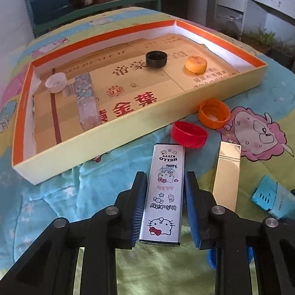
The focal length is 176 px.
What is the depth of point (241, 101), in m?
0.192
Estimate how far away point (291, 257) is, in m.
0.044
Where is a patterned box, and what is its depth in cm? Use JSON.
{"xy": [85, 98], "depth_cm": 16.2}
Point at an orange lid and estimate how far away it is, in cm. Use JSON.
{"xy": [195, 63], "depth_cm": 22.1}
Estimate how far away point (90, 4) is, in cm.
77.5
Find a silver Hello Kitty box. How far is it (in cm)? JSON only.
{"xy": [164, 195], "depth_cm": 11.0}
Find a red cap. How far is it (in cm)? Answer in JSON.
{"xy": [188, 134], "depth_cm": 13.3}
